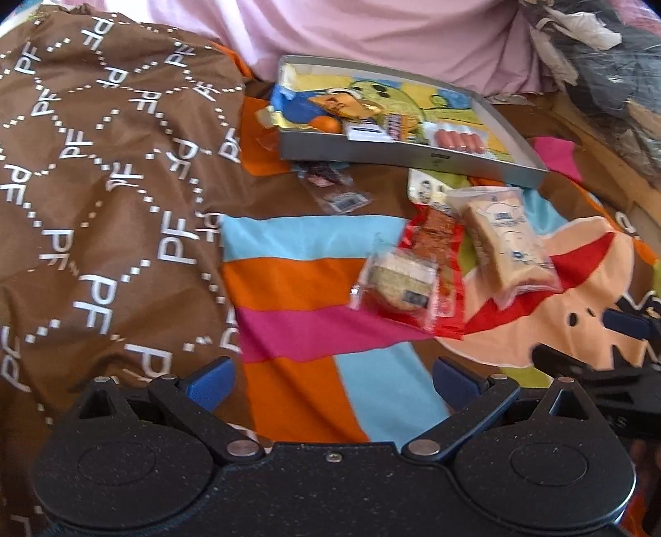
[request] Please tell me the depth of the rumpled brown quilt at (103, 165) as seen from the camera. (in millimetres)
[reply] It's roughly 175 millimetres from the lens.
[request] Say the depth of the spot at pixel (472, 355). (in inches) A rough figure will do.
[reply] Depth: 9 inches.
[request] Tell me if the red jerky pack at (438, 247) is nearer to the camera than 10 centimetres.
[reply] nope
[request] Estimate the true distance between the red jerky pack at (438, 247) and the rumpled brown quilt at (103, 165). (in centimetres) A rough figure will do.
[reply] Close to 30 centimetres.
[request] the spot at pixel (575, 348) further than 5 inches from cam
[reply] yep
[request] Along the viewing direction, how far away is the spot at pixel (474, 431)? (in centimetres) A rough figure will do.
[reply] The depth is 7 centimetres.
